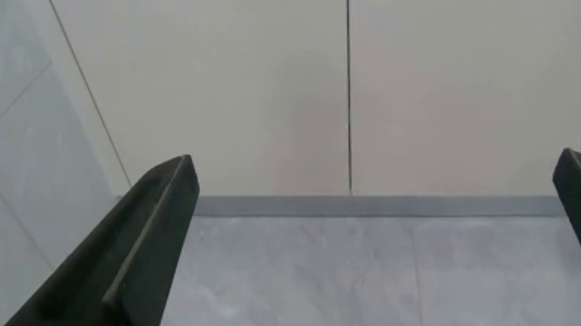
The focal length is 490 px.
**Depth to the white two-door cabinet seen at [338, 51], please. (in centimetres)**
69.7 cm

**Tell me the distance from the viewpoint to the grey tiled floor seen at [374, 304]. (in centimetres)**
83.7 cm

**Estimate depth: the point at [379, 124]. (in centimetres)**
77.7 cm

